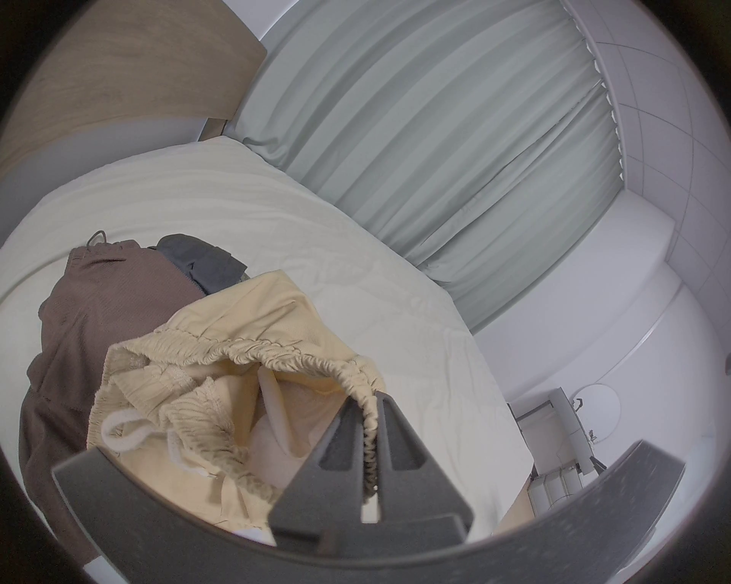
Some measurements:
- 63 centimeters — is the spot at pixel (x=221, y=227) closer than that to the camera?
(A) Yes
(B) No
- (A)
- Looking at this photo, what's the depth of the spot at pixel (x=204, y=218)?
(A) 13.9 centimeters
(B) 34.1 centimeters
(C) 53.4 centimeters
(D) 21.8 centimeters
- (B)
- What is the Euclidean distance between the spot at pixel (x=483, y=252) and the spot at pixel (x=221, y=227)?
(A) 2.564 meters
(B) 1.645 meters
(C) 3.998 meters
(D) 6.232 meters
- (B)
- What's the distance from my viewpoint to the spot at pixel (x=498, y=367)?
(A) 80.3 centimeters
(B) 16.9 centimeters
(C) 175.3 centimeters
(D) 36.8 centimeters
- (C)
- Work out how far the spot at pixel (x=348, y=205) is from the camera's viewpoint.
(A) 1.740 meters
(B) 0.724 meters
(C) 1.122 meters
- (C)
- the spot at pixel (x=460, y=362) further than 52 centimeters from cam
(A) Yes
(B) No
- (A)
